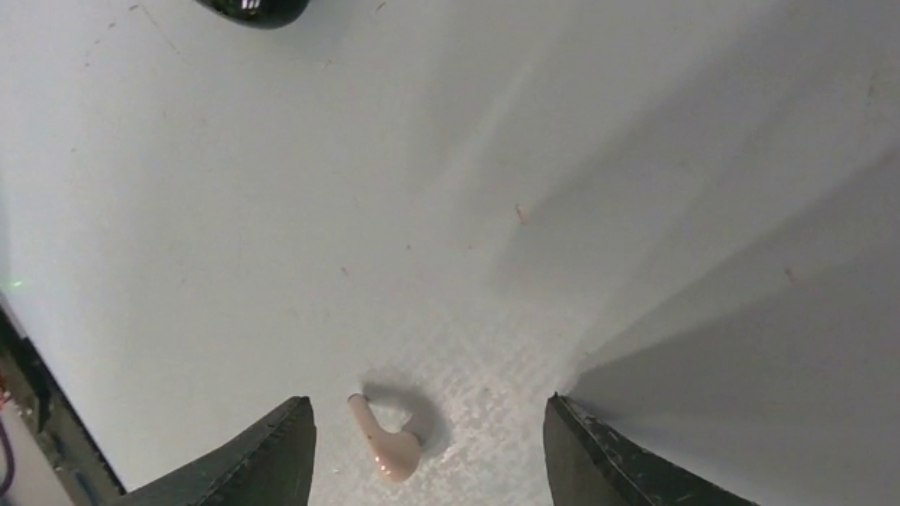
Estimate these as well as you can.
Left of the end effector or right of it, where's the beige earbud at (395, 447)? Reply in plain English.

From the hand's current position, the beige earbud at (395, 447) is to the left.

